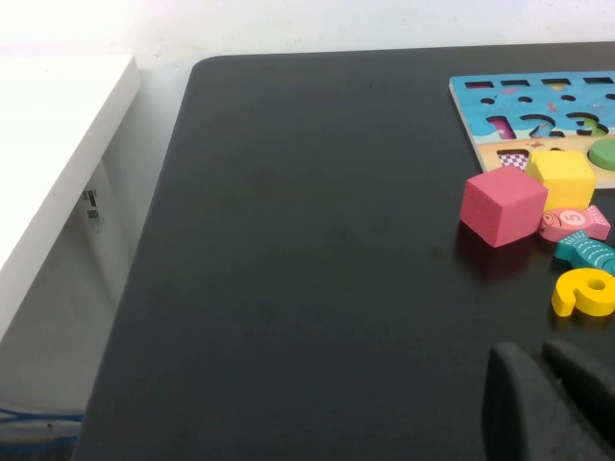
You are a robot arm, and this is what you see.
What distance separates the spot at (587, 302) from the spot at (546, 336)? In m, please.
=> 0.032 metres
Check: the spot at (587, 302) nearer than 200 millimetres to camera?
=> no
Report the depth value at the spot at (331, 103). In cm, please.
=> 54.1 centimetres
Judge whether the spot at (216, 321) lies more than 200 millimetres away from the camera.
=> yes
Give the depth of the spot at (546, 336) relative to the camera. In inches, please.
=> 12.4 inches
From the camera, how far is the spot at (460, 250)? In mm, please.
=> 373 millimetres
